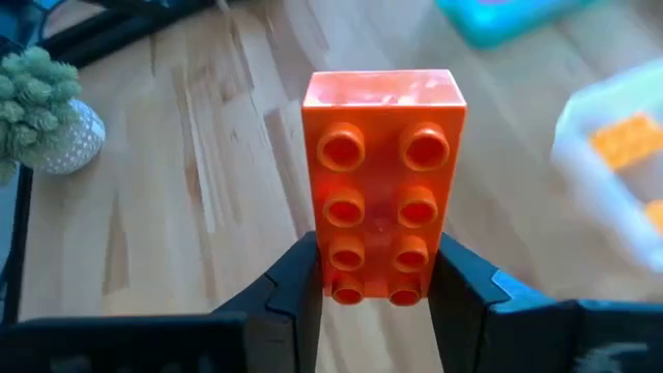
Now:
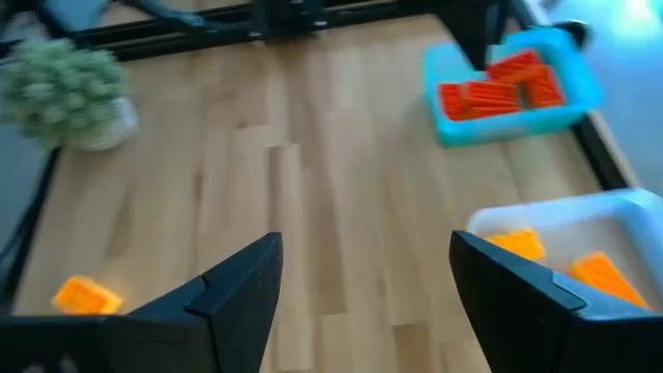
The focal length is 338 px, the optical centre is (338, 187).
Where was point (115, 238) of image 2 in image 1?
[111, 267]
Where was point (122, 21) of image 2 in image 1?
[70, 23]
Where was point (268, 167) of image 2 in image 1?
[270, 135]
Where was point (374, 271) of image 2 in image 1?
hidden
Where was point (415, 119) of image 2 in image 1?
[434, 29]
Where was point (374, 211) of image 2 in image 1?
hidden
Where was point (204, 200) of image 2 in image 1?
[203, 194]
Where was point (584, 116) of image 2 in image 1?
out of view
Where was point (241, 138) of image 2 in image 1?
[229, 112]
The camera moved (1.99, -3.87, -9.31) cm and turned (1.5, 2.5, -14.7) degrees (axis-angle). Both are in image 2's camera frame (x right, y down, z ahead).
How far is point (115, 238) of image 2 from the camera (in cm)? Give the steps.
Same point in image 1: (111, 267)
Lens distortion: small
Corrected for the turn = (111, 267) rotated by (-1.5, -2.5, 14.7) degrees = (73, 214)
Disparity in x = 73 - 115 = -42 px
Pixels from centre = 73 - 338 = -265 px
Depth = (focal length * move right - pixels from centre * move ahead) / disparity = (338 * 1.99 - (-265) * (-9.31)) / (-42) = (672.62 - 2467.15) / (-42) = -1794.53 / (-42) = 42.7 cm
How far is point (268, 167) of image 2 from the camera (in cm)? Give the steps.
Same point in image 1: (270, 135)
Lens distortion: small
Corrected for the turn = (270, 135) rotated by (-1.5, -2.5, 14.7) degrees = (269, 126)
Disparity in y = 126 - 167 = -41 px
Pixels from centre = 126 - 187 = -61 px
Depth = (focal length * move down - pixels from centre * move ahead) / disparity = (338 * (-3.87) - (-61) * (-9.31)) / (-41) = (-1308.06 - 567.91) / (-41) = -1875.97 / (-41) = 45.8 cm
